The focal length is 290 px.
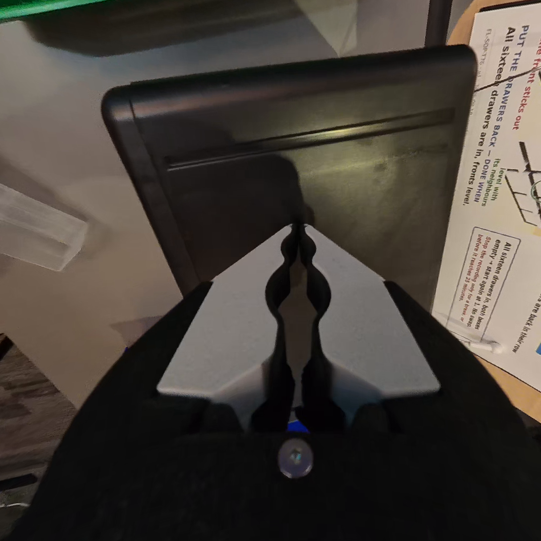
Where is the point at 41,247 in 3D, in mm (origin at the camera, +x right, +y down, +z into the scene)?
(-257, -29, 361)

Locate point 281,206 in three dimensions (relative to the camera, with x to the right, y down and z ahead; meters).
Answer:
(0.006, -0.033, 0.144)

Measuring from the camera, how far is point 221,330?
81 mm

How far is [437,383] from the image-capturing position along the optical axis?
6.3 cm

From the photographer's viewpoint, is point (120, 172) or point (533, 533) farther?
point (120, 172)

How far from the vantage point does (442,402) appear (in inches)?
2.35

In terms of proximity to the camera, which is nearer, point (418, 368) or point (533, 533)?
point (533, 533)

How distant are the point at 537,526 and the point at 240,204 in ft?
0.439

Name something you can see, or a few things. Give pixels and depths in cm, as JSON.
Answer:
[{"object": "cabinet", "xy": [292, 152], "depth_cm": 13.0}]

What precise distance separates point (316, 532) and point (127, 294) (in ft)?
1.439

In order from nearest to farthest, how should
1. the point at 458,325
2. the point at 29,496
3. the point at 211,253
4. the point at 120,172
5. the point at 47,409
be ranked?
the point at 211,253, the point at 458,325, the point at 120,172, the point at 47,409, the point at 29,496

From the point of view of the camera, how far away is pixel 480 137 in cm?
19.3

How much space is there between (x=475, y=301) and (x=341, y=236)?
18.9 cm

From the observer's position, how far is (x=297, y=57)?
28.2cm

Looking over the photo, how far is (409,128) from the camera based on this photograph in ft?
0.418

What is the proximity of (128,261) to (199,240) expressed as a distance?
11.48 inches

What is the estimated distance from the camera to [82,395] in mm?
547

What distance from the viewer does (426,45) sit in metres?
0.279
